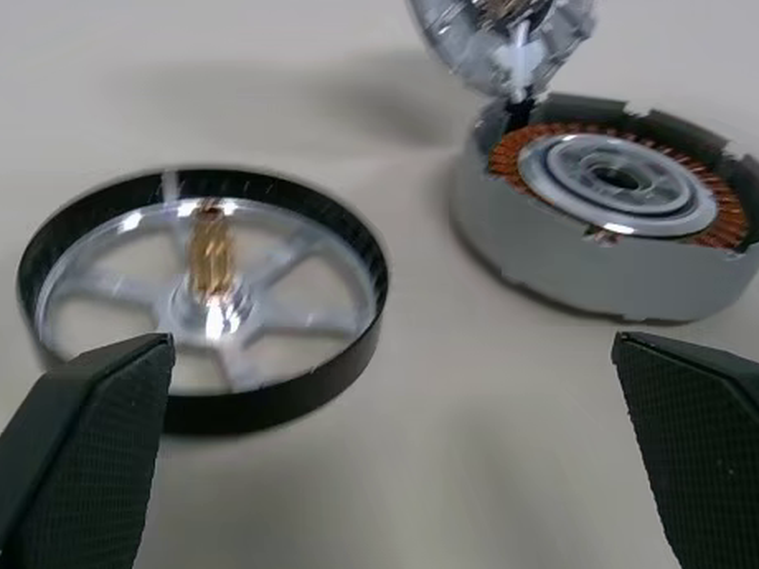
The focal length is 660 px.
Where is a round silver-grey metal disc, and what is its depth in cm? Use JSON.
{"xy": [619, 185], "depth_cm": 19.4}
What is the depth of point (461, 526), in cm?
12.9
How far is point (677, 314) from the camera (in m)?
0.177
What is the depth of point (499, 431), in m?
0.149
